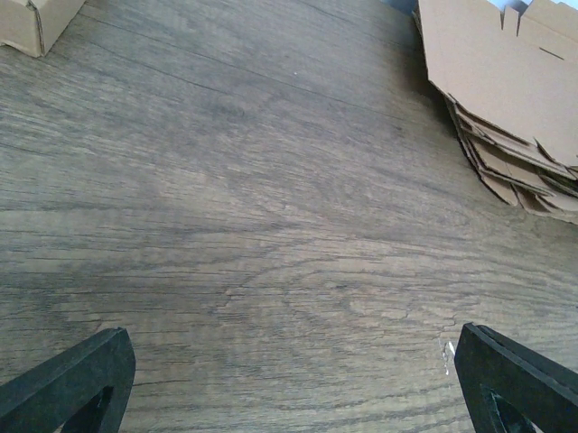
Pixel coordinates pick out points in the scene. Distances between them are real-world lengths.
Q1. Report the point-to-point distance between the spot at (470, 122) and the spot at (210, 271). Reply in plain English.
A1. ~0.300 metres

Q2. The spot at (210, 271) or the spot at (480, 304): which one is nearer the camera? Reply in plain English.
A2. It looks like the spot at (210, 271) is nearer.

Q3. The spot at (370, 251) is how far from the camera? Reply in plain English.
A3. It's roughly 0.251 metres from the lens.

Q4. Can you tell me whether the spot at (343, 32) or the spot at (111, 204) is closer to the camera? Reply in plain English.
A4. I'd say the spot at (111, 204).

